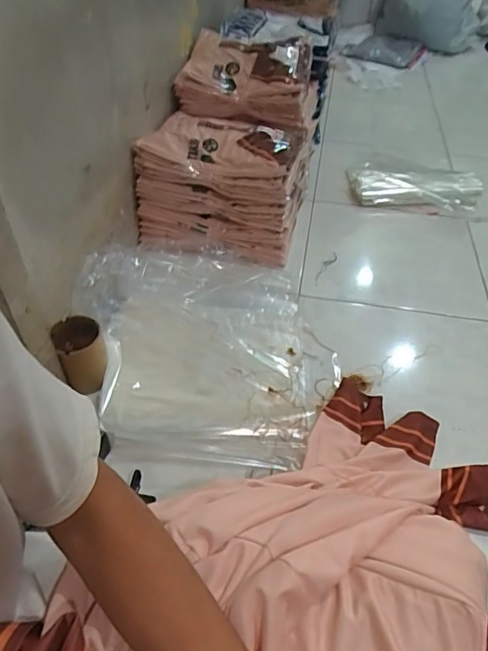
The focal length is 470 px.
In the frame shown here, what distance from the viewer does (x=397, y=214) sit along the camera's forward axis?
125.5 cm

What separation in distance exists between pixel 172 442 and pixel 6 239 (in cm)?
36.0

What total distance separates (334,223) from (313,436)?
67.1cm

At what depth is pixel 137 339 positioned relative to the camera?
2.855 ft

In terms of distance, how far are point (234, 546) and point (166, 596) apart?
94 mm

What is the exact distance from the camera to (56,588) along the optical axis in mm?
400

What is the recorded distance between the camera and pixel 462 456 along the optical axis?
0.73 metres

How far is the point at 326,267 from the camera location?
1.07 meters

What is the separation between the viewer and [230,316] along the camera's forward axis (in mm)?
931

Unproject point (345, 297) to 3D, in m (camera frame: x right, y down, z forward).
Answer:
(0.213, -0.059, 0.995)

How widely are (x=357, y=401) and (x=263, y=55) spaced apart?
886mm

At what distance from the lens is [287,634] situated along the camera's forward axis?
1.381 feet

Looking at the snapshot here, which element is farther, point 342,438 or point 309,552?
point 342,438

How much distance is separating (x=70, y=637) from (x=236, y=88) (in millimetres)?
1134

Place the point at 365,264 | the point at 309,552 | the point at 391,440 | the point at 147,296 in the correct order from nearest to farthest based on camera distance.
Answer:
the point at 309,552, the point at 391,440, the point at 147,296, the point at 365,264

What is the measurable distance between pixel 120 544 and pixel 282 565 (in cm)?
14.7

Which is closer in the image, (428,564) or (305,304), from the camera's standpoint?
(428,564)

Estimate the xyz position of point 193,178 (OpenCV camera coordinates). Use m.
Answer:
(-0.105, -0.304, 0.987)

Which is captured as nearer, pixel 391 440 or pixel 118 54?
pixel 391 440

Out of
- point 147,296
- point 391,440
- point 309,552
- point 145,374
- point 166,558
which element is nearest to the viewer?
point 166,558

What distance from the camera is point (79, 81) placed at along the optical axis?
0.74 m

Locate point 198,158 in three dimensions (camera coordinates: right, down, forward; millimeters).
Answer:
(-96, -348, 991)

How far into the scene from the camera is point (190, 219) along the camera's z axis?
3.398 feet
